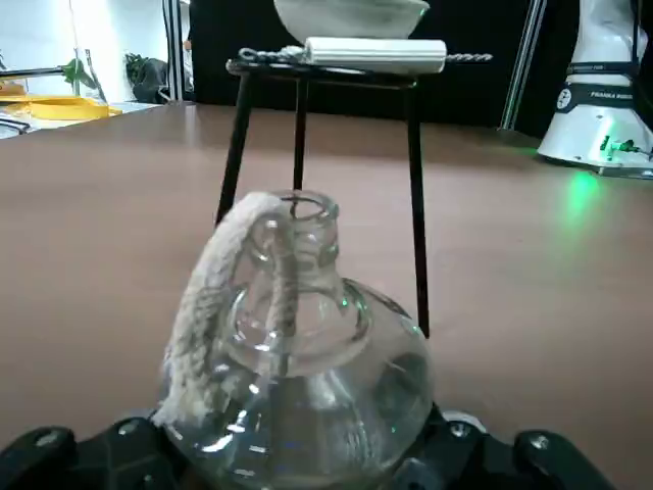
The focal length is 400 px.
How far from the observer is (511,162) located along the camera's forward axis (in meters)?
0.750

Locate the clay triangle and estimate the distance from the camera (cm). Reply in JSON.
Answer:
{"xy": [375, 52], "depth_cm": 14.5}

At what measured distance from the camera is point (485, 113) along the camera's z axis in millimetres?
1395

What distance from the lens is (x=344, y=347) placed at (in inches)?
4.21

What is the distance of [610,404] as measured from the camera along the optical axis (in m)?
0.176

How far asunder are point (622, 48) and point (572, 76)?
3.18 inches

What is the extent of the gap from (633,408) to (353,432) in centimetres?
15.1

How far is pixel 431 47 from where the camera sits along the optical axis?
0.152 m

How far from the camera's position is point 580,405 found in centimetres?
17.3

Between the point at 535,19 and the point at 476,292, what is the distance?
1.409 m

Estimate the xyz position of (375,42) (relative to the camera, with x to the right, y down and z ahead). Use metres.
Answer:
(0.018, -0.078, 0.147)

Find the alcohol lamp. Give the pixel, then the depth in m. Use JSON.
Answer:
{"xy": [296, 377], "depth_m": 0.100}

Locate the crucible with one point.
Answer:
(352, 13)

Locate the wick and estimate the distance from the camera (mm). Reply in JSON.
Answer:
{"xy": [215, 294], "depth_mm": 96}

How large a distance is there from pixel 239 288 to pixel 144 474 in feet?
0.150

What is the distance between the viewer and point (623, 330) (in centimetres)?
23.3

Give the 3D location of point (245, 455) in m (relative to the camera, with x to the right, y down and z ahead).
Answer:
(-0.020, 0.050, 0.095)

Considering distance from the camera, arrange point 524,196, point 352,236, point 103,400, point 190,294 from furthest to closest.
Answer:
point 524,196 > point 352,236 > point 103,400 > point 190,294

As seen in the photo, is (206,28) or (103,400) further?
(206,28)

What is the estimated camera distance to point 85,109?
88.7 cm

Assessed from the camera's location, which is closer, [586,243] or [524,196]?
[586,243]
